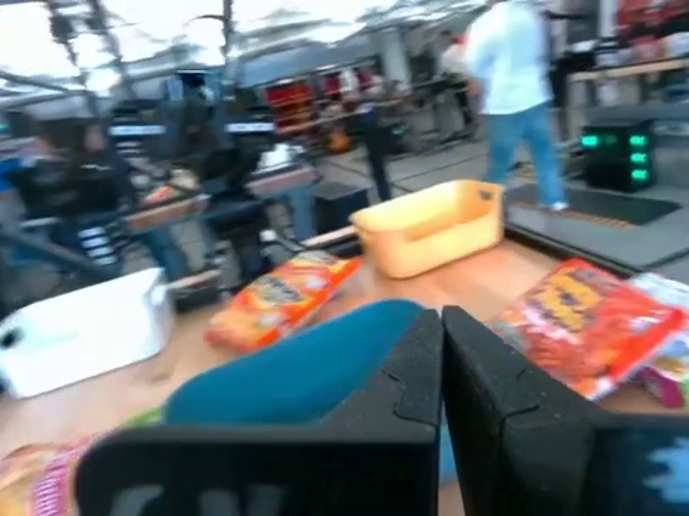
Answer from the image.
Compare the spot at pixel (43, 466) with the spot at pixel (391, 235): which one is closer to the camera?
the spot at pixel (43, 466)
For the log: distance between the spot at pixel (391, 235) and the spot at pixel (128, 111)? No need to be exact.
about 343 mm
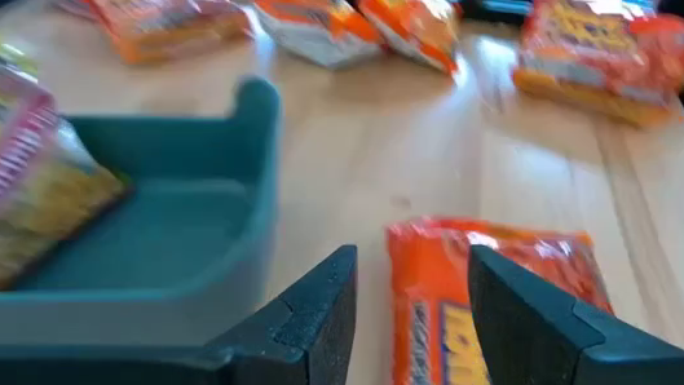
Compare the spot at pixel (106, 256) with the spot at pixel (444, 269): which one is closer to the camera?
the spot at pixel (444, 269)
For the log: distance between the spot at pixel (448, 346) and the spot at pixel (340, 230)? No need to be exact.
about 110 mm
